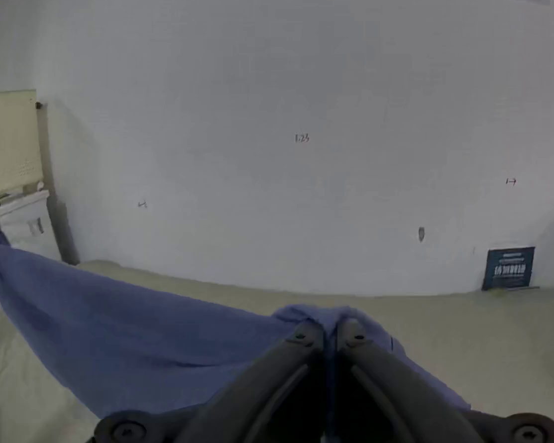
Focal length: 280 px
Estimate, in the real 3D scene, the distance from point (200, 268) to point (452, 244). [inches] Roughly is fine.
33 inches.
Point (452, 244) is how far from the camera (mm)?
718 millimetres.
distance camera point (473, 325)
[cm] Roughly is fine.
57 centimetres.
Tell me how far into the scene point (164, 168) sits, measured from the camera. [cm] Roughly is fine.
94 centimetres.
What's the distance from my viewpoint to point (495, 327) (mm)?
532 millimetres.
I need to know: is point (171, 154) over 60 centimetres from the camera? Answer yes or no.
Yes.
